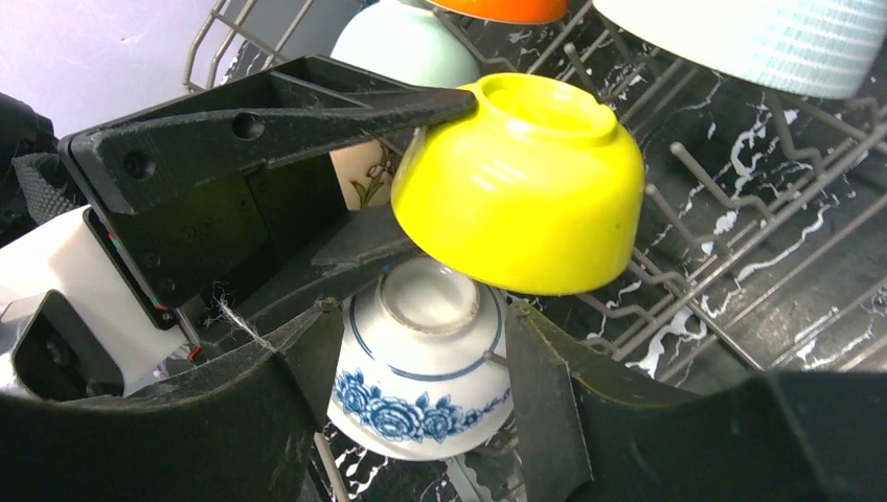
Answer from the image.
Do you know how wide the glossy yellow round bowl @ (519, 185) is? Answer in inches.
3.7 in.
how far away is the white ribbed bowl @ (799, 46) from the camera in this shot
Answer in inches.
5.9 in.
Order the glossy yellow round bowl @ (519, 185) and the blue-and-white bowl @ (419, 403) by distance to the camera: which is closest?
The glossy yellow round bowl.
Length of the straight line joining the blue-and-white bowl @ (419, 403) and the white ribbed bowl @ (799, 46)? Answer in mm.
195 mm.
